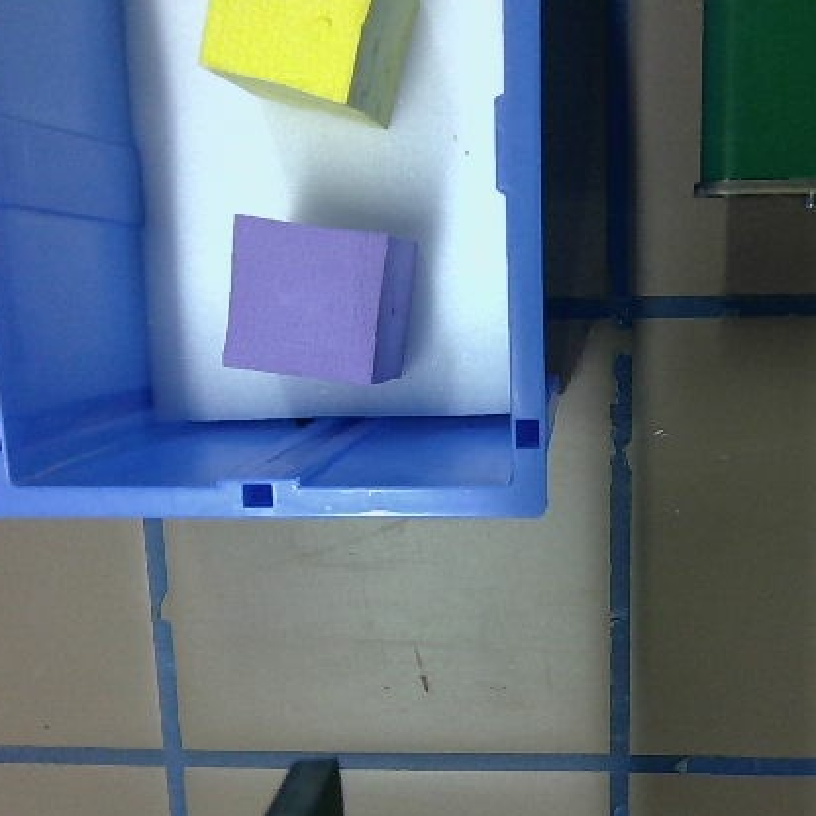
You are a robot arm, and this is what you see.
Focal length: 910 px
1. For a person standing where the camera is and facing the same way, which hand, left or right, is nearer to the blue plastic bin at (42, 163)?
Left
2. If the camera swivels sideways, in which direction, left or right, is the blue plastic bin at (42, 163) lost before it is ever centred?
Right
